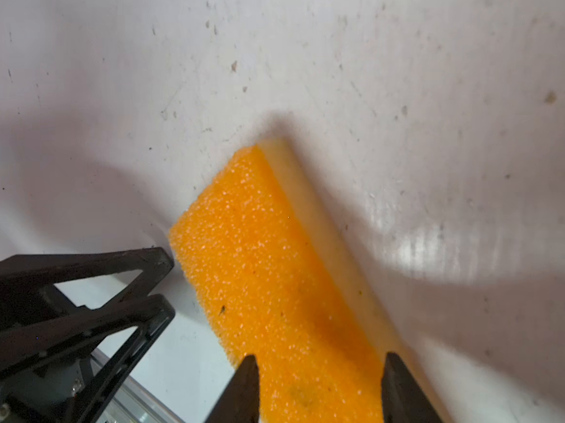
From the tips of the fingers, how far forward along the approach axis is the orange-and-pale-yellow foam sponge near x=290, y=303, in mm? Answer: Around 22 millimeters
